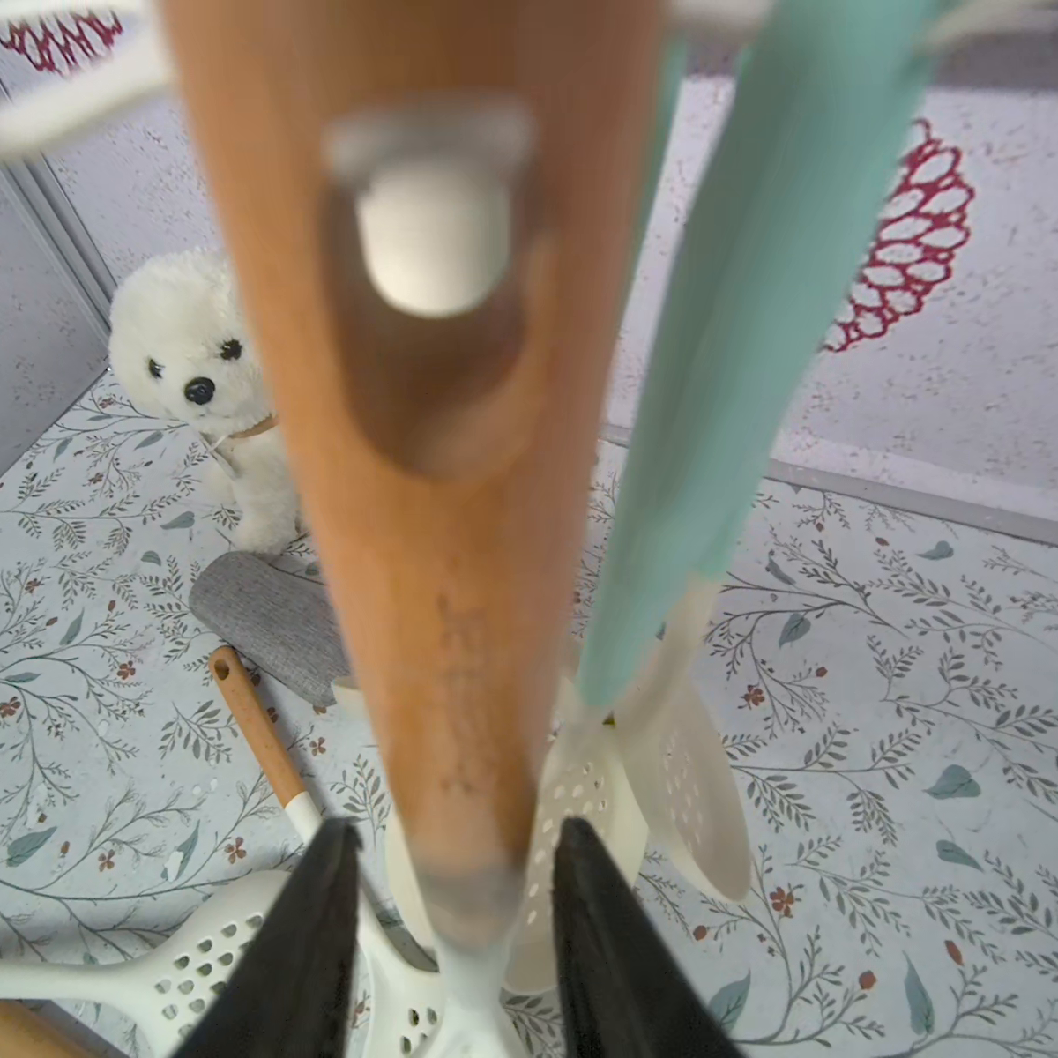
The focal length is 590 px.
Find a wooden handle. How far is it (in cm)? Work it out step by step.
Location: (227, 670)
Opposite edges: (218, 650), (293, 798)
Apparent size = sqrt((293 - 218)^2 + (798 - 650)^2) = 166 px
Actual size: about 11.8 cm
Depth = focal length * actual size / apparent size = 590 * 11.8 / 166 = 41.9 cm
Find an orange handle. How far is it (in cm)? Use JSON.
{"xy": [4, 1026], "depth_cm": 33.4}
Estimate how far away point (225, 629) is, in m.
0.447
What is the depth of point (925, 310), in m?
0.414
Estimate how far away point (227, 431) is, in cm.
41.9
